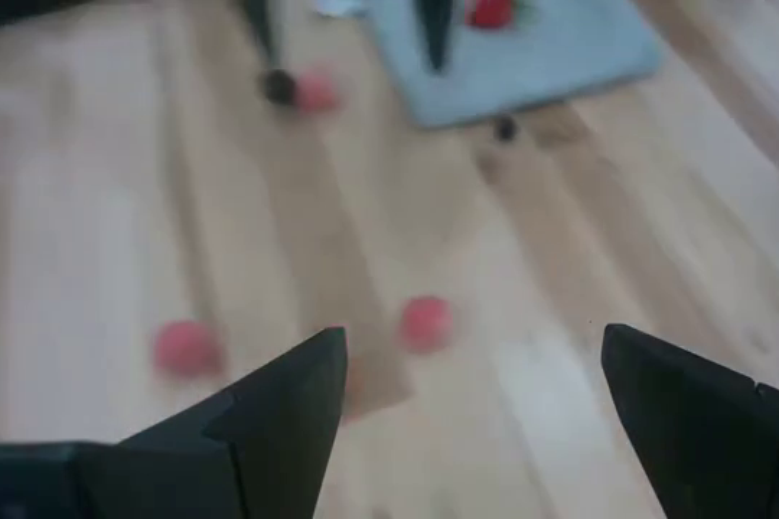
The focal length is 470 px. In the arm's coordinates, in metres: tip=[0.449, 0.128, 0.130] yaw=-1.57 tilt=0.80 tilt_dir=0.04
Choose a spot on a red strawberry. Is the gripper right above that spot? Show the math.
Red strawberry: pixel (482, 20)
Going straight down, the gripper lands at: (463, 416)
Offset right in the image ≈ 0.021 m
Offset up in the image ≈ 0.272 m
Image right, in the arm's axes = (cos(yaw), sin(yaw)) = (cos(-1.57), sin(-1.57)) = (0.001, -1.000)
Image up, in the arm's axes = (-sin(yaw), cos(yaw)) = (1.000, 0.001)
Move = offset right × image right + offset up × image up = 0.021 × (0.001, -1.000) + 0.272 × (1.000, 0.001) = (0.272, -0.021) m
New position = tip + move = (0.449, 0.128) + (0.272, -0.021) = (0.721, 0.107) m
Length of the move = √(0.272² + (-0.021)²) = 0.273 m
Lined up (within 0.02 m)? 0.273 ≥ 0.02, so no
